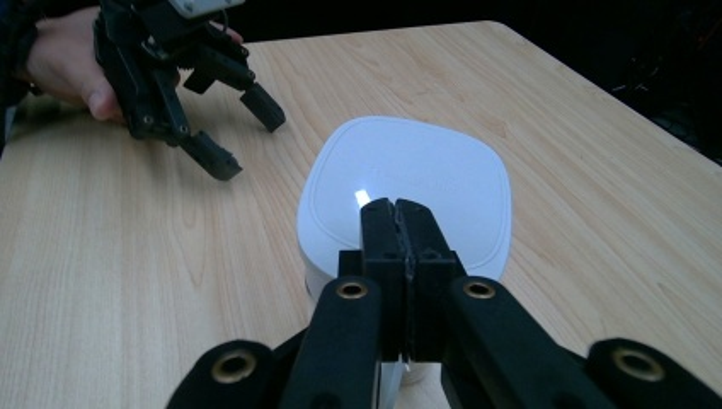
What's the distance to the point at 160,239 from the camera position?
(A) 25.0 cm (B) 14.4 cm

(A)

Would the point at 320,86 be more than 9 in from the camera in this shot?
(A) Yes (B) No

(A)

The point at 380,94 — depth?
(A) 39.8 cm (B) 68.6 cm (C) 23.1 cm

(A)

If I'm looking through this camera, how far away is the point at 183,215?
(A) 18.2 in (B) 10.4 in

(B)

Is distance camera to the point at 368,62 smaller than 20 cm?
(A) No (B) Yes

(A)

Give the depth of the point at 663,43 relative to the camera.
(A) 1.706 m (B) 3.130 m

(A)

